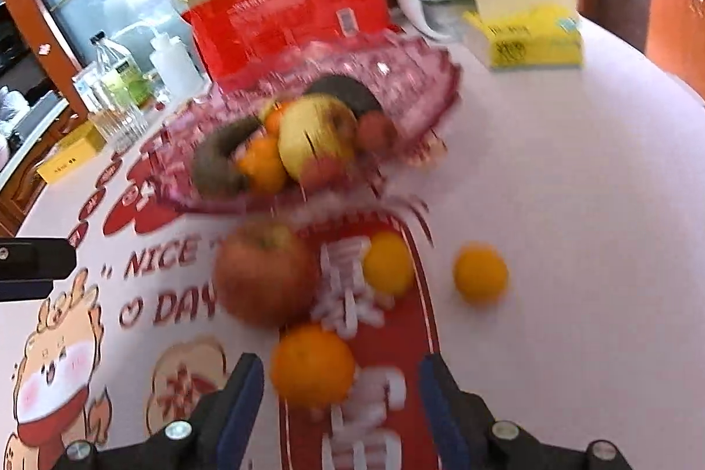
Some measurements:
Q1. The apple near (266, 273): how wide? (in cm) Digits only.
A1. 6.4

